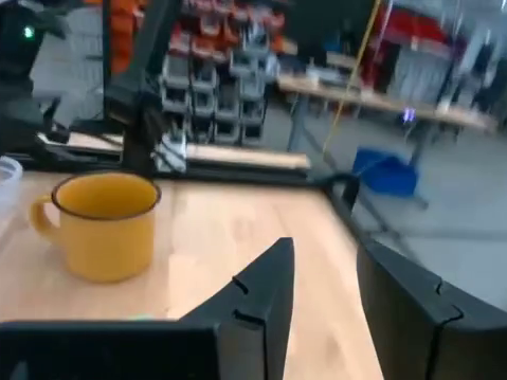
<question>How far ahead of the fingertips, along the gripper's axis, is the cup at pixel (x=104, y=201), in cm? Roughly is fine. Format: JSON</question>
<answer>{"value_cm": 29}</answer>
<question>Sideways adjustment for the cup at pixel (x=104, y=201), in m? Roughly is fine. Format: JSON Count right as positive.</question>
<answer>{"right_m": -0.24}</answer>
